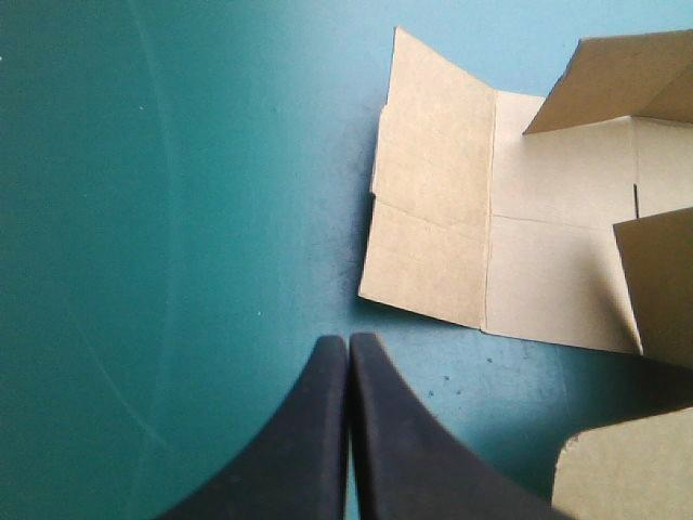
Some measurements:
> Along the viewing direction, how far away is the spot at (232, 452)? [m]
Approximately 0.307 m
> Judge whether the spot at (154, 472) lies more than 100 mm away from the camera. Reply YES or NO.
YES
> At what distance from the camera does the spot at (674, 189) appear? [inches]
Approximately 14.7 in
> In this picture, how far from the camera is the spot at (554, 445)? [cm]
Approximately 31.8 cm
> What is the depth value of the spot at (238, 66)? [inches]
Approximately 15.1 in
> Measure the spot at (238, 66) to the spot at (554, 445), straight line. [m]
Approximately 0.322 m
